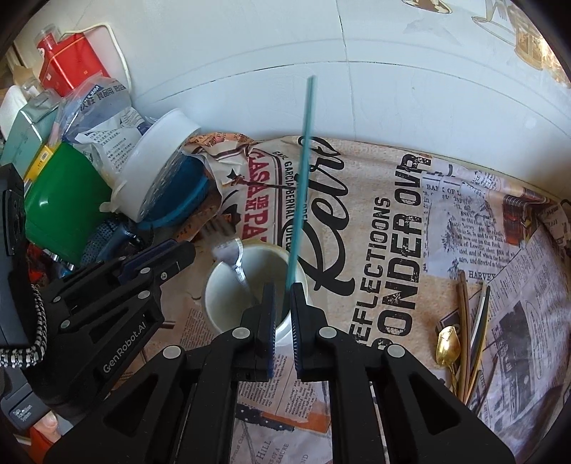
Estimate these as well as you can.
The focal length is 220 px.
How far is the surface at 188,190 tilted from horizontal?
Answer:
8°.
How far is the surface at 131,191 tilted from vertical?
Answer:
12°.
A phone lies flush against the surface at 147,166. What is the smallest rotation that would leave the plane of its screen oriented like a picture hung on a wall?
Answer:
25°.
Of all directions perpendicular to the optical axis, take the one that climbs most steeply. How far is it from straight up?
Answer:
57°.
